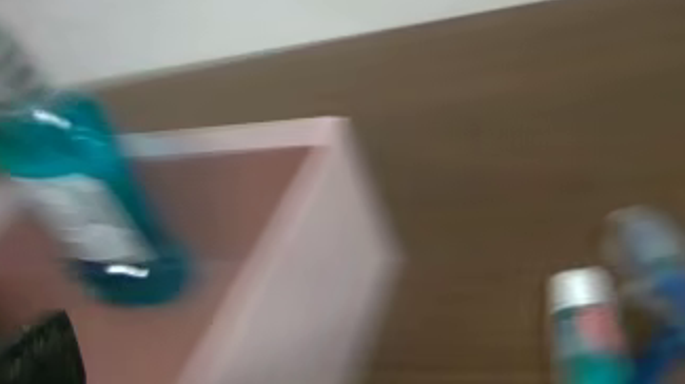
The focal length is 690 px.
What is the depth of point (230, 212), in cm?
37.8
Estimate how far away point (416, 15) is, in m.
0.646
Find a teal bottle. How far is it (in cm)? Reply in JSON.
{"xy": [43, 129], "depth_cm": 32.3}
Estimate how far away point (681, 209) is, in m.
0.346
